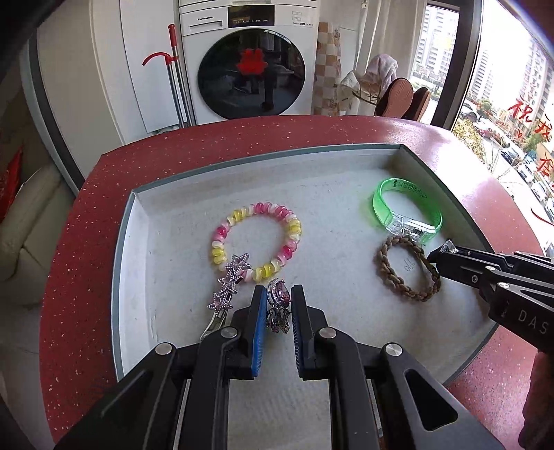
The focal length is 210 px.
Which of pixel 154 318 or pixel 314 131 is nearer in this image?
pixel 154 318

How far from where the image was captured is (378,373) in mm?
59

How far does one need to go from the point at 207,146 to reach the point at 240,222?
0.15 metres

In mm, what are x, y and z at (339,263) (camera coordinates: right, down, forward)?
(44, 20, 150)

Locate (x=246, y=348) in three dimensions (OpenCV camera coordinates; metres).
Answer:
(-0.012, 0.041, 0.070)

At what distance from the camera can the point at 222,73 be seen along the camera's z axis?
717mm

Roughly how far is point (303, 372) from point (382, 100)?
2.914 feet

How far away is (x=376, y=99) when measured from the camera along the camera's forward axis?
2.209ft

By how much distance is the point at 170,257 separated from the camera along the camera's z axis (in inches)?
6.02

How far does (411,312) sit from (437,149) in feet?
1.07

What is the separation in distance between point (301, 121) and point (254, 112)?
0.78 meters

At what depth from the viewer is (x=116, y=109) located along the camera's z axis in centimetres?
49.7

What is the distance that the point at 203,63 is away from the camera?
0.65 m

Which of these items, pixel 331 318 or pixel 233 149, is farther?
pixel 233 149

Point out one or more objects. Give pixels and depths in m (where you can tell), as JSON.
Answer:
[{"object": "pink-yellow bead bracelet", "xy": [256, 239]}, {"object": "green bangle", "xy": [407, 207]}, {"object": "braided brown ring", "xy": [408, 272]}, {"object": "purple jewelled brooch", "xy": [278, 306], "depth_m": 0.118}, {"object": "grey tray", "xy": [241, 162], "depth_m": 0.173}, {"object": "washing machine", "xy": [248, 61], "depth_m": 0.692}]

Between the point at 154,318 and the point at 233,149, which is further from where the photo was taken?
the point at 233,149

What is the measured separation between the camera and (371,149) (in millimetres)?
200

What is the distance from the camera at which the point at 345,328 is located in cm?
12.3
